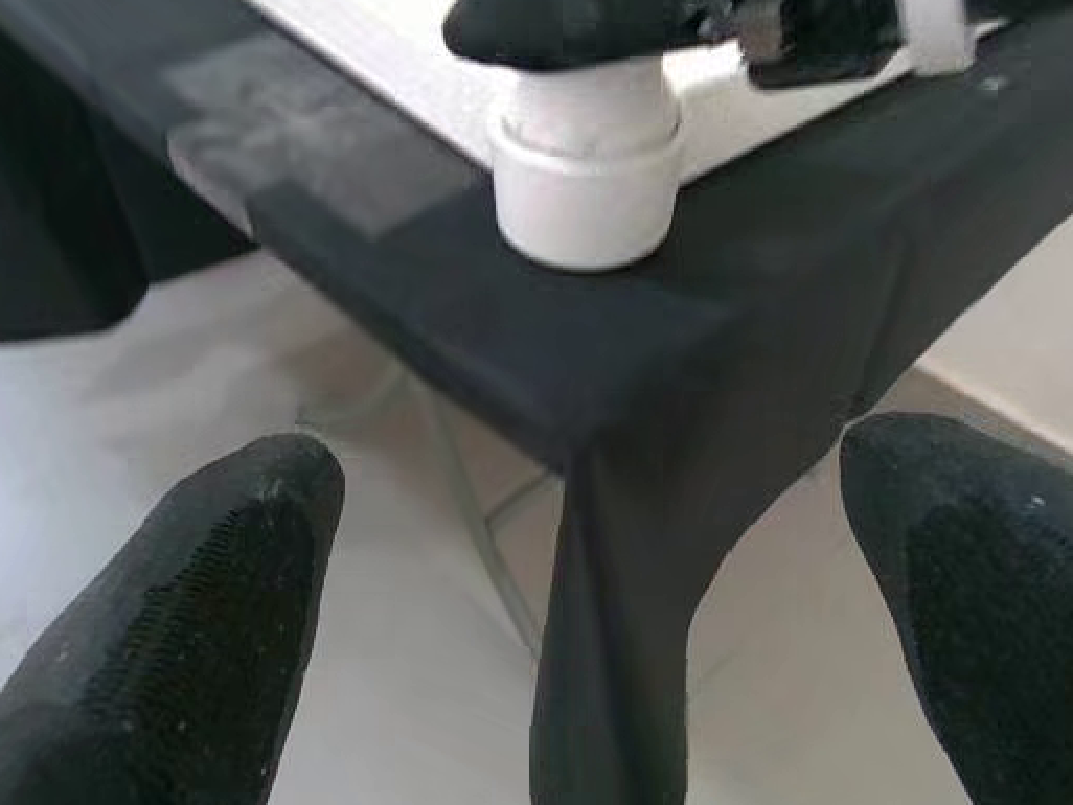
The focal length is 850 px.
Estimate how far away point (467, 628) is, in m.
0.856
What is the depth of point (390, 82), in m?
0.321
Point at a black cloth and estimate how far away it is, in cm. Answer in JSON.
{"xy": [680, 383], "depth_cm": 23.6}
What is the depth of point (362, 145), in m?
0.304
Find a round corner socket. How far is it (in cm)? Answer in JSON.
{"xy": [586, 216], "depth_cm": 24.1}
